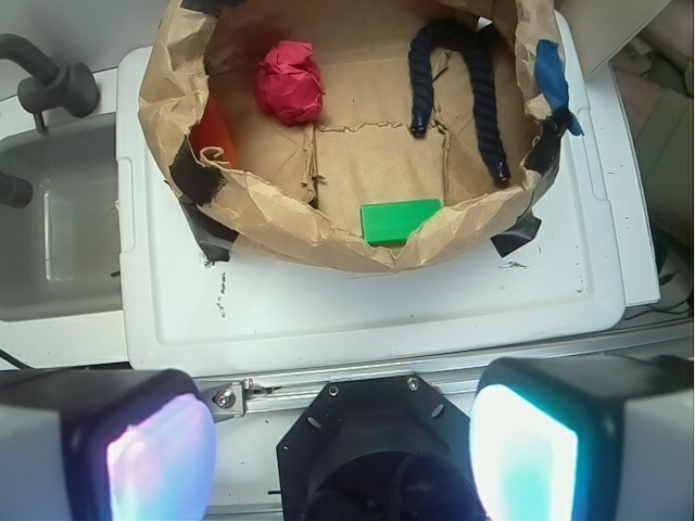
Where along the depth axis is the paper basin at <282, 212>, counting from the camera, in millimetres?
167 mm
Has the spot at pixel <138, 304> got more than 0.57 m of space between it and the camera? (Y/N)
N
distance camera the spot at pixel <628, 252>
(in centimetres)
28.5 cm
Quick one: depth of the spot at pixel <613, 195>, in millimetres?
291 mm
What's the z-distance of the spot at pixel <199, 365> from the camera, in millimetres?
281 mm
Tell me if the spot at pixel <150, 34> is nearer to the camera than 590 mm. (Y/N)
Y
